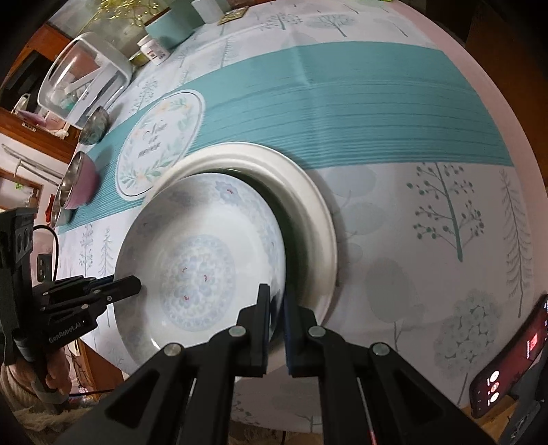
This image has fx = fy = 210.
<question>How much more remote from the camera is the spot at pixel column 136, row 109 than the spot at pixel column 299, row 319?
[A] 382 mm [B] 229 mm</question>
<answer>[B] 229 mm</answer>
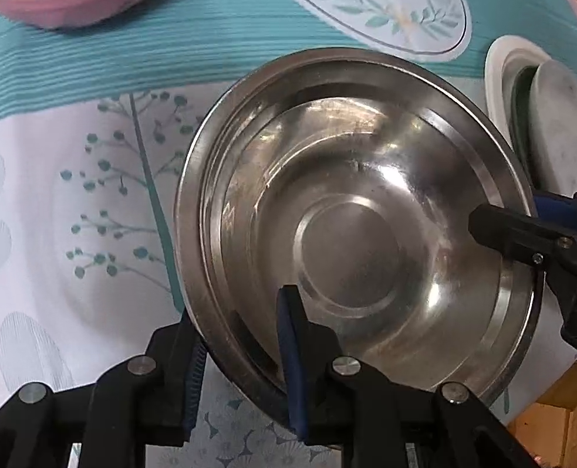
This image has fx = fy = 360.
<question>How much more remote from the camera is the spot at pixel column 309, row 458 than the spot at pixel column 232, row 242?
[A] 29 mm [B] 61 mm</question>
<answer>[A] 29 mm</answer>
